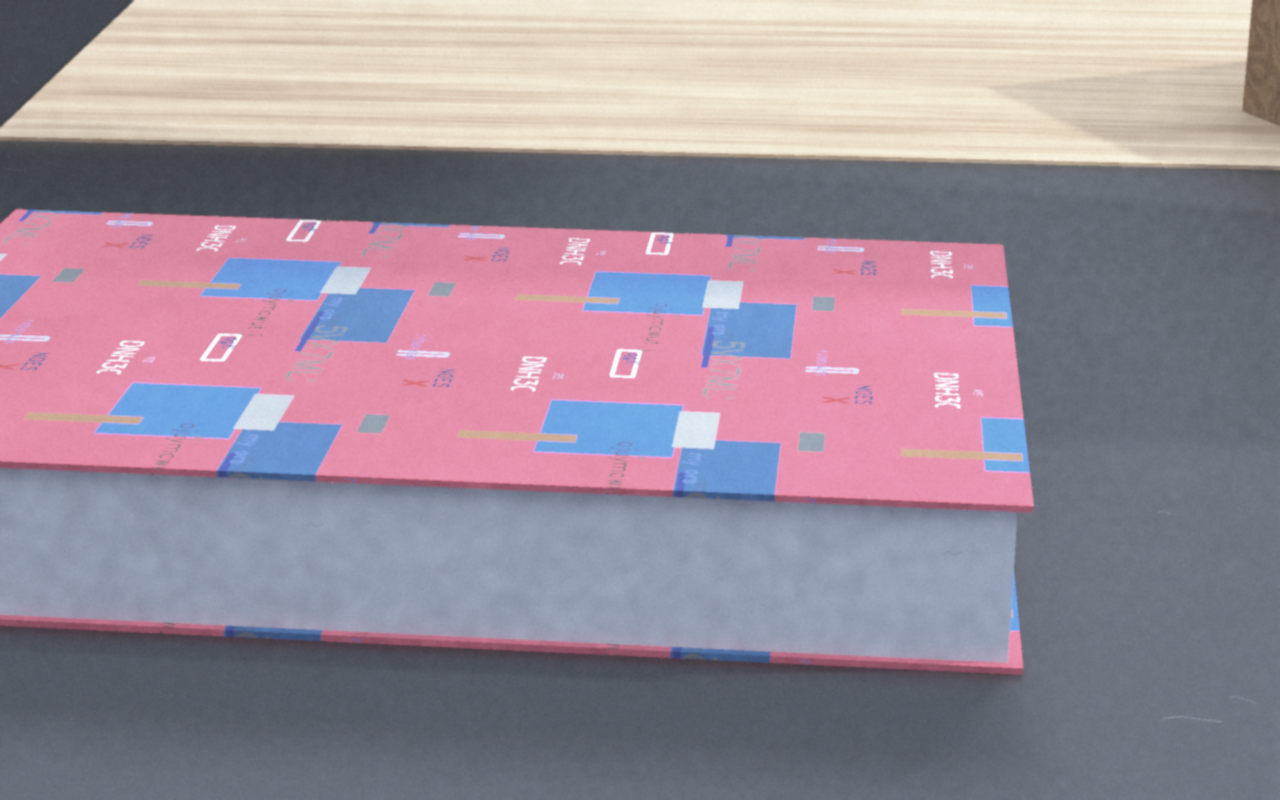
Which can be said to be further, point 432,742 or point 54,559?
point 54,559

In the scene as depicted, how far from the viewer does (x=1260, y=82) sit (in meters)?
0.67

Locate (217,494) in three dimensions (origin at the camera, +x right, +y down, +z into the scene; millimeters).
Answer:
(-59, 13, 385)

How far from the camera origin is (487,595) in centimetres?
38.6

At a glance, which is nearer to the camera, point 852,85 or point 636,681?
point 636,681

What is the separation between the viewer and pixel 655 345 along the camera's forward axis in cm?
43.3

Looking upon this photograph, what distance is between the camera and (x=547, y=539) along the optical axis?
38.3cm

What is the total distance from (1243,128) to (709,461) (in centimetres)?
31.4

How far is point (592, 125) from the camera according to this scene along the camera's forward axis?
2.156 feet

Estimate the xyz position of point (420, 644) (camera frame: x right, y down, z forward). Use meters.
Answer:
(-0.031, 0.034, 0.388)

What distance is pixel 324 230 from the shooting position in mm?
490

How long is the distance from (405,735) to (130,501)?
0.06 meters

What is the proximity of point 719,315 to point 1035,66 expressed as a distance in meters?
0.29

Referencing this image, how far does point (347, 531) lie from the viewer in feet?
1.26

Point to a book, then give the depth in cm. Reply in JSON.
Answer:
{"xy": [511, 439], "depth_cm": 39.4}

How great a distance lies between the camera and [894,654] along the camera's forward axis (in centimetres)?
38.4

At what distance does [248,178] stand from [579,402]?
225 millimetres
